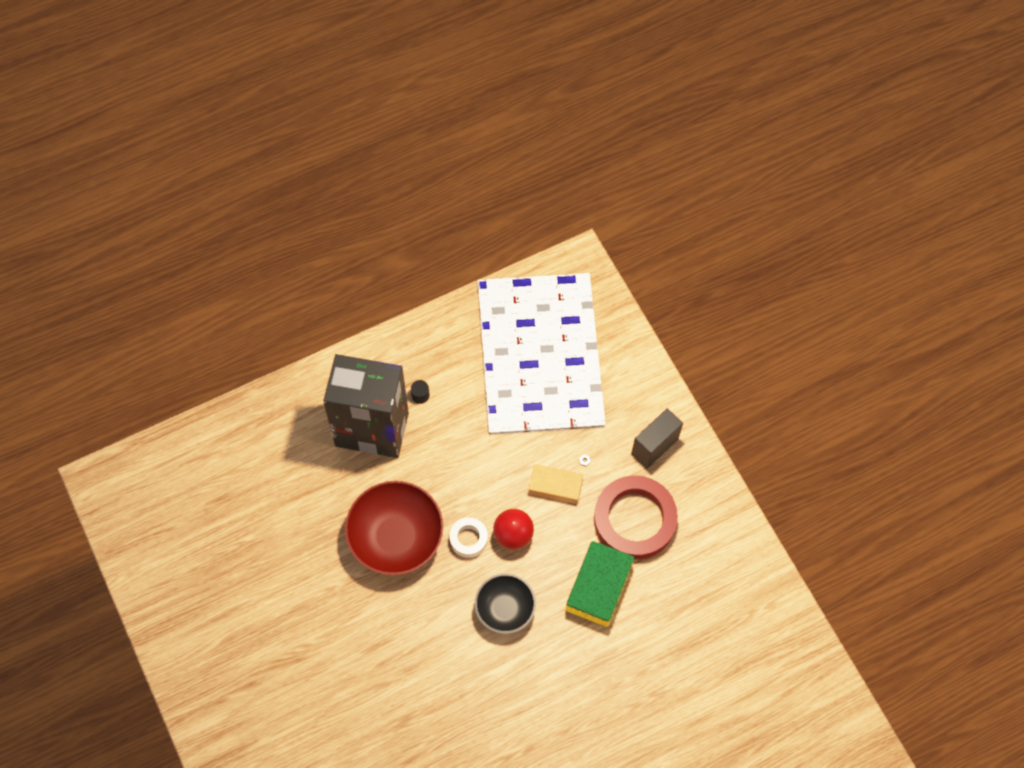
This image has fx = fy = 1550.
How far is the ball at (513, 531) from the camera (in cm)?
207.9
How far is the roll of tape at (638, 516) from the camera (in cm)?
212.9
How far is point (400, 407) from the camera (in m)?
2.115
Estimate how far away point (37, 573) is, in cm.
297.9
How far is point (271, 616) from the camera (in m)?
2.100
